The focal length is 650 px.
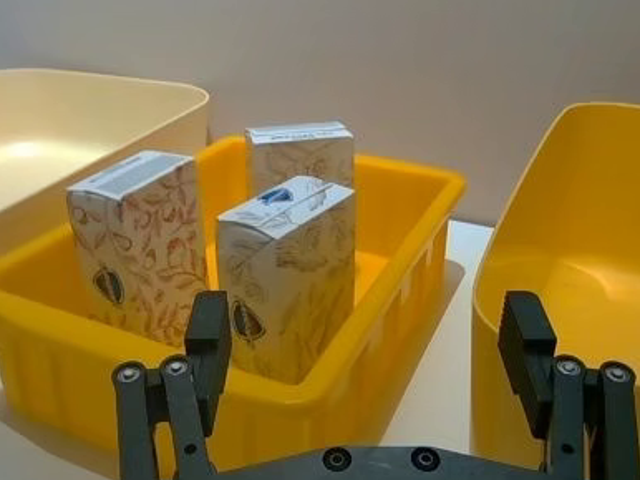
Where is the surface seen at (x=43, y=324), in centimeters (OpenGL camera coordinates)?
(-11.2, -3.4, -26.9)

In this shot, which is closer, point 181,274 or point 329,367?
point 329,367

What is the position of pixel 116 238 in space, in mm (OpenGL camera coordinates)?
(-96, 1, -309)

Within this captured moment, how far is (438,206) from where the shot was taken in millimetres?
376

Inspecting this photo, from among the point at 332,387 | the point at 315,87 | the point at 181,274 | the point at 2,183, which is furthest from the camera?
the point at 2,183

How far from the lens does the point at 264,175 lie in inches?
14.93

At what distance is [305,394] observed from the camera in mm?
234

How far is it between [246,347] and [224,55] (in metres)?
0.324

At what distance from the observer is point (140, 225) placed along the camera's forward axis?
31.5 cm

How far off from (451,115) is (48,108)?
0.391m

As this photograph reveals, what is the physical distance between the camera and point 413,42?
1.571 ft

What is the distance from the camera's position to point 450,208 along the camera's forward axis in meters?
0.381

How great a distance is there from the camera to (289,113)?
548 mm

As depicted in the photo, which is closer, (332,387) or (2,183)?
(332,387)

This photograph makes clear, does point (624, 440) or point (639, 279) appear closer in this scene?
point (624, 440)

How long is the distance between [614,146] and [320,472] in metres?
0.365

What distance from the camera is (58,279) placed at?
1.109ft

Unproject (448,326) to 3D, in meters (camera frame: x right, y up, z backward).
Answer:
(0.077, -0.051, -0.397)

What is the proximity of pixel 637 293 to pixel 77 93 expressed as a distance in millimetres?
507

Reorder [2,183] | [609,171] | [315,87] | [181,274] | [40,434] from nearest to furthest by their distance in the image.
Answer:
[40,434] < [181,274] < [609,171] < [315,87] < [2,183]

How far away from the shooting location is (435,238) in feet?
1.248

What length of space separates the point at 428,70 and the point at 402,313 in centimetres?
21.9

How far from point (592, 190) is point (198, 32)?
13.49 inches
